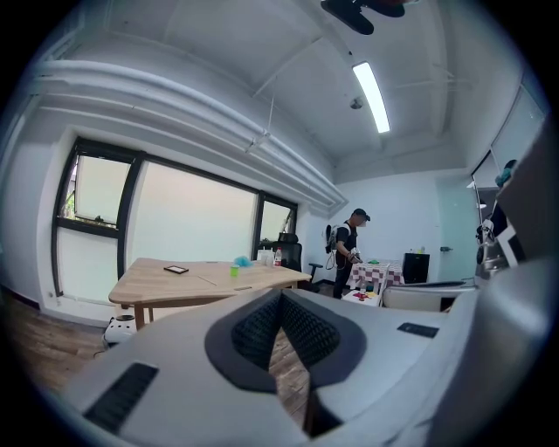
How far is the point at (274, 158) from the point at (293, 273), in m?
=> 1.29 m
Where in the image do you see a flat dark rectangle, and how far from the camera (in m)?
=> (175, 270), 0.75 m
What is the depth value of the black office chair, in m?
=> 1.98 m
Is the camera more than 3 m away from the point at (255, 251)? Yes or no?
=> No
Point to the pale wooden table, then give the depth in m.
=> (166, 286), 0.51 m
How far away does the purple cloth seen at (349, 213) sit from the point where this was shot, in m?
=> No purple cloth in this image
